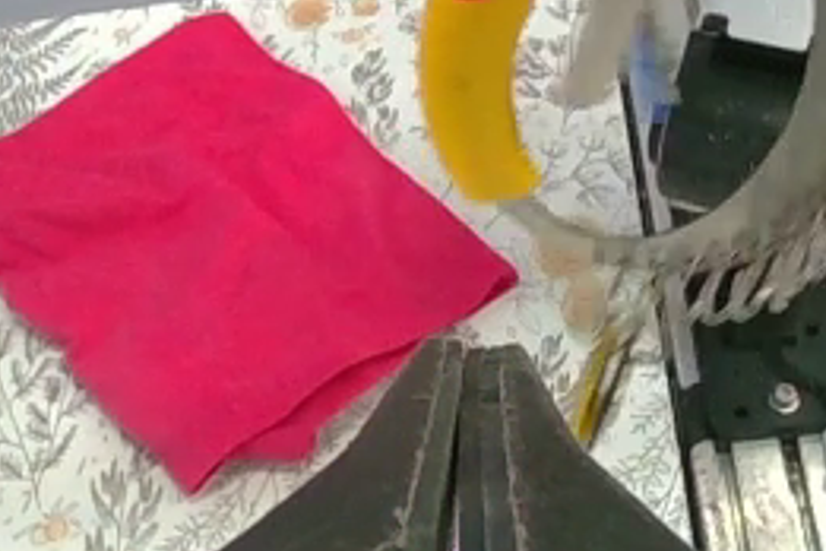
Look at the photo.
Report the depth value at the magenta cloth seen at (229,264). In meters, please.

0.632 metres

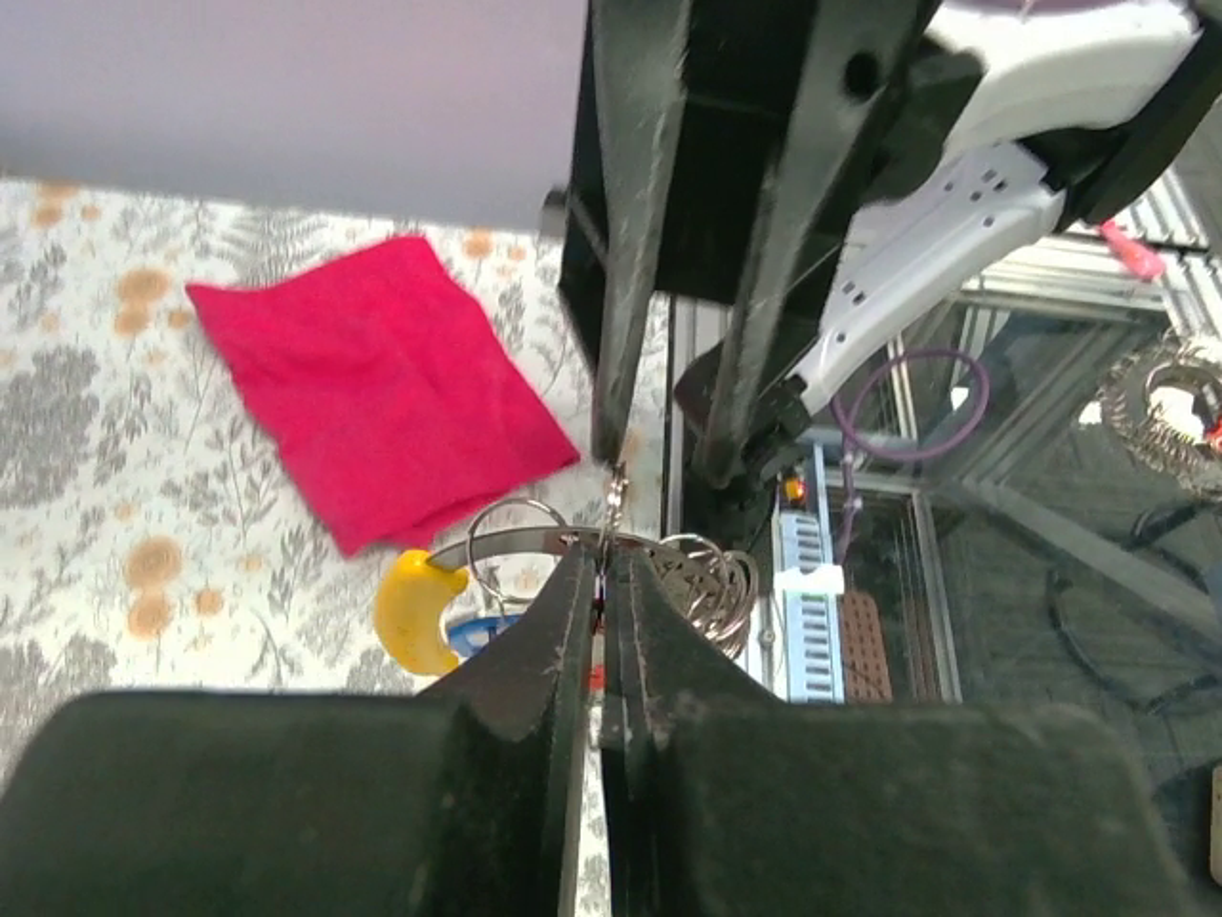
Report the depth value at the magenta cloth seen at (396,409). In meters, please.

0.582 metres

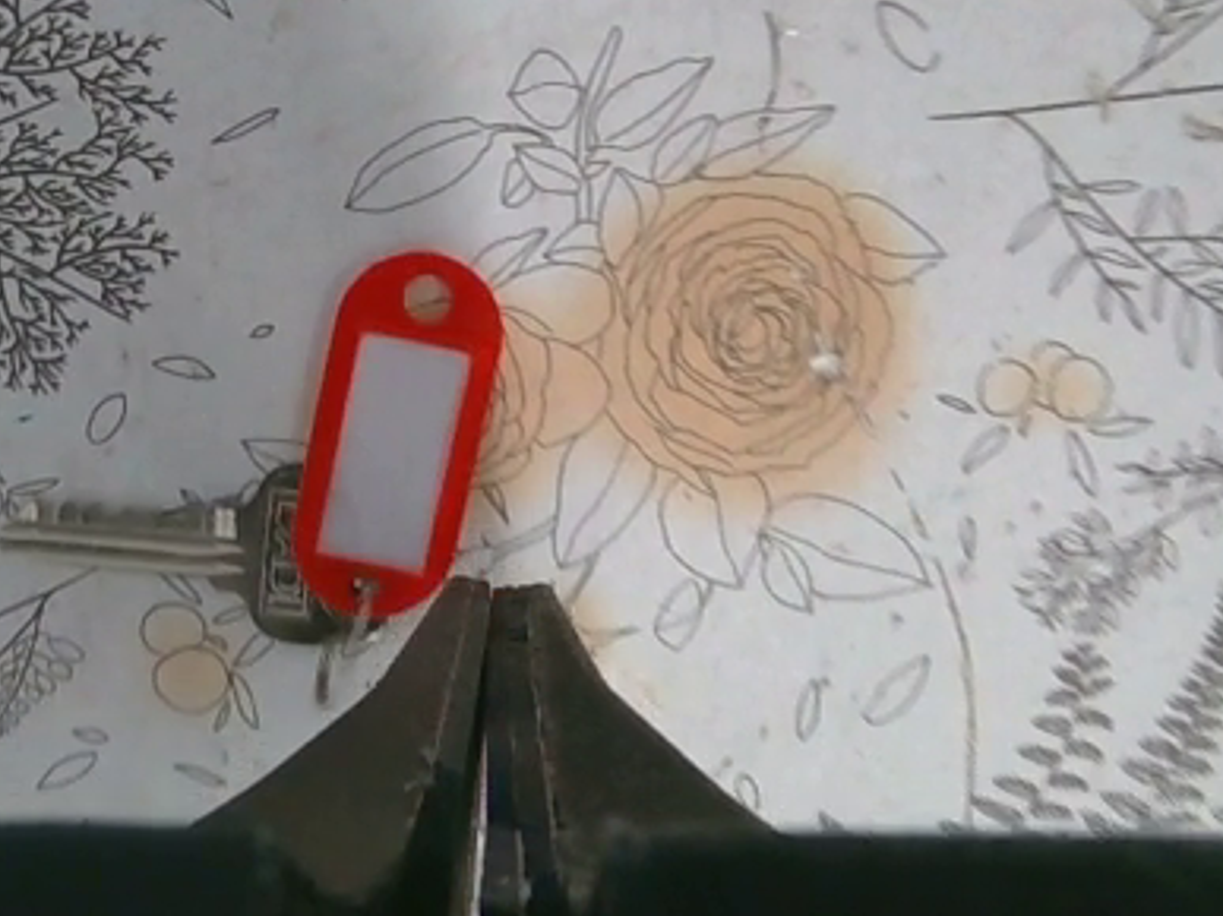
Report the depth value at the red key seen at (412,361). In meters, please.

0.159 metres

